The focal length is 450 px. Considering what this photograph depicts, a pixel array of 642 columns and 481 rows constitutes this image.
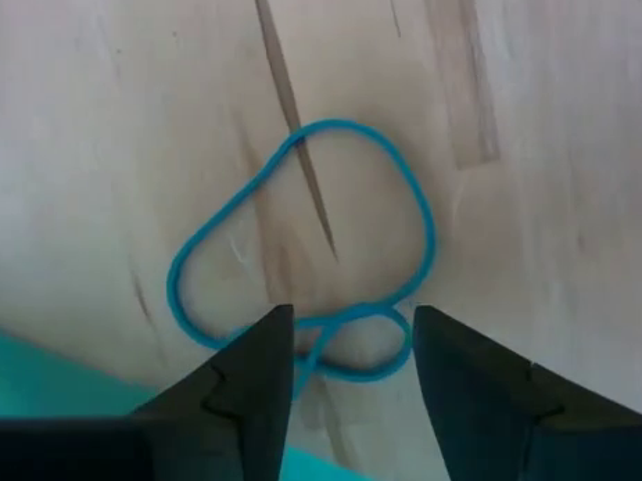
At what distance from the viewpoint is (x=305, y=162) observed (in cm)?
11.0

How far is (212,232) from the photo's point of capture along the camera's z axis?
0.385ft

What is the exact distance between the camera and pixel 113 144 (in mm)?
113

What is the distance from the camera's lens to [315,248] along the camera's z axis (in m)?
0.116

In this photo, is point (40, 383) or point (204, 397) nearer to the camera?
point (204, 397)

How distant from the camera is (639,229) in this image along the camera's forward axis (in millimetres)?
108

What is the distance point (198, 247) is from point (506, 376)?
0.265ft

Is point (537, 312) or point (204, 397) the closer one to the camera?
point (204, 397)

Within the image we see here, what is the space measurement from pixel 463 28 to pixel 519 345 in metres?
0.080

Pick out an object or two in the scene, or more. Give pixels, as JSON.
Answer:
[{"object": "blue rubber band", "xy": [296, 228]}]

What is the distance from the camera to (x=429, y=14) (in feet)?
0.326

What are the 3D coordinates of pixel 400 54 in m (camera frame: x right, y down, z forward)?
(0.018, -0.042, 0.102)

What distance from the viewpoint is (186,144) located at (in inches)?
4.40

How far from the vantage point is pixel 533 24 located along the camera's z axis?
9.8 centimetres

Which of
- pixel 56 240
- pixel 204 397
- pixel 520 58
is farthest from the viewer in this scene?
pixel 56 240

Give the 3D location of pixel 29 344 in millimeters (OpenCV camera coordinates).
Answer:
(-87, 31, 131)

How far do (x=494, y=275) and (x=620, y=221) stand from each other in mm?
31
